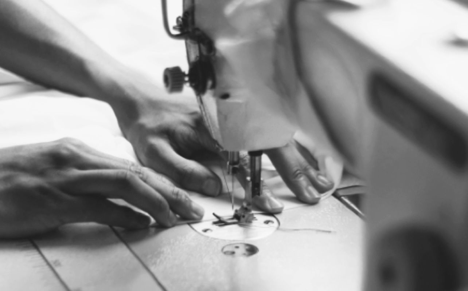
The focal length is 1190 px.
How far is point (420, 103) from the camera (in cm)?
54.7
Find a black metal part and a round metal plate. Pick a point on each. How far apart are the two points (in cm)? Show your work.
Black metal part: at (256, 172), depth ≈ 80.1 cm
Round metal plate: at (240, 250), depth ≈ 80.1 cm
Gap in the image plane ≈ 5.4 cm
Depth gap = 80.1 - 80.1 = 0.0 cm
Distance = √(gap in the image plane² + depth gap²) = √(5.4² + 0.0²) = 5.4 cm
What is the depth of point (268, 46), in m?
0.68
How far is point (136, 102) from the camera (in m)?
0.96
